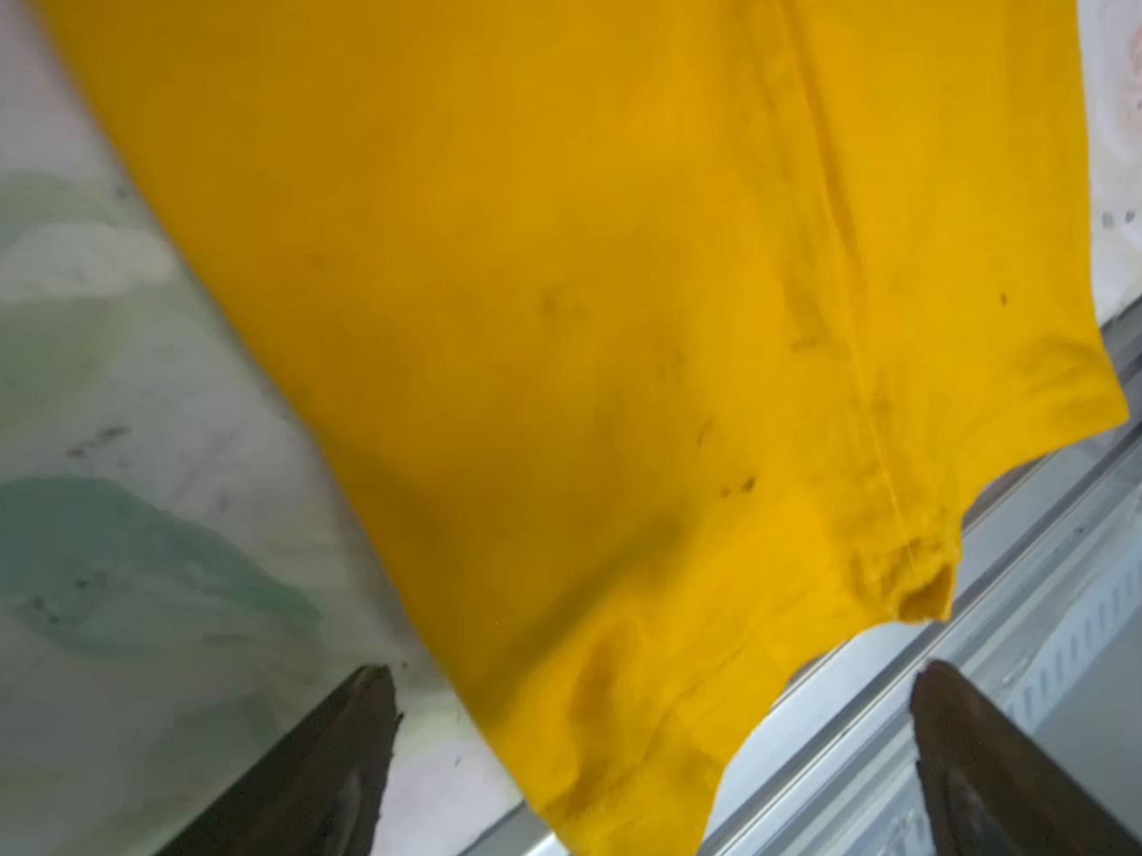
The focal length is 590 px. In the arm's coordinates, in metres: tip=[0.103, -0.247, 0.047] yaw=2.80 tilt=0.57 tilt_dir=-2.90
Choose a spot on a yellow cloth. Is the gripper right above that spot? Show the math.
Yellow cloth: pixel (604, 161)
Spot straight below the gripper: (581, 611)
Error right in the image ≈ 0.007 m
Error up in the image ≈ 0.082 m
Image right, in the arm's axes = (cos(yaw), sin(yaw)) = (cos(2.80), sin(2.80)) = (-0.942, 0.335)
Image up, in the arm's axes = (-sin(yaw), cos(yaw)) = (-0.335, -0.942)
Move = error right × image right + error up × image up = 0.007 × (-0.942, 0.335) + 0.082 × (-0.335, -0.942) = (-0.034, -0.075) m
Goal = tip + move = (0.103, -0.247) + (-0.034, -0.075) = (0.069, -0.322) m
Length of the move = √((-0.034)² + (-0.075)²) = 0.082 m
Lined up (within 0.02 m)? 0.082 ≥ 0.02, so no
